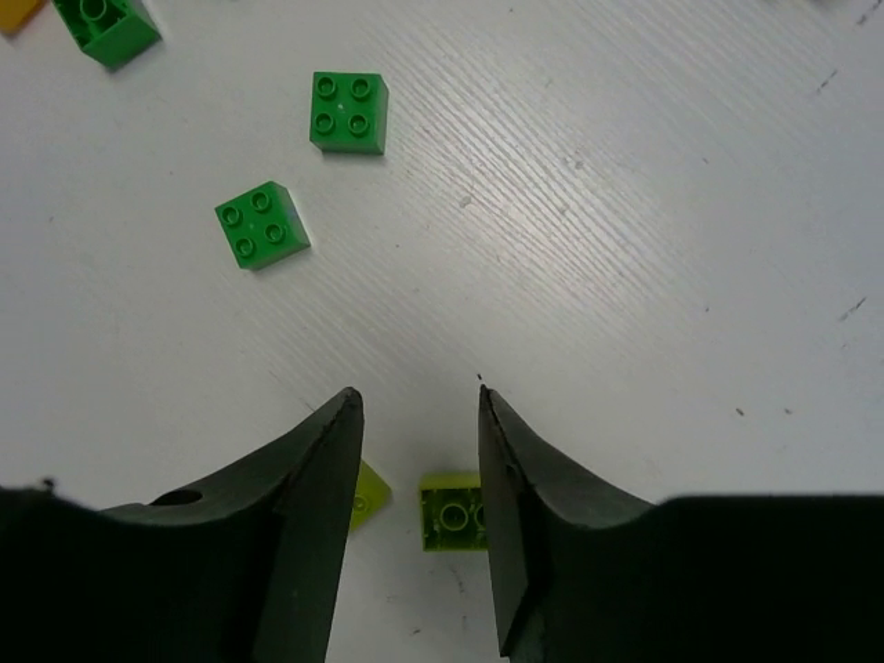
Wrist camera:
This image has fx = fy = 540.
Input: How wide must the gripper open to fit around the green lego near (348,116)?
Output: Around 34 millimetres across.
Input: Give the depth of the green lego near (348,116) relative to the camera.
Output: That's 245 millimetres.
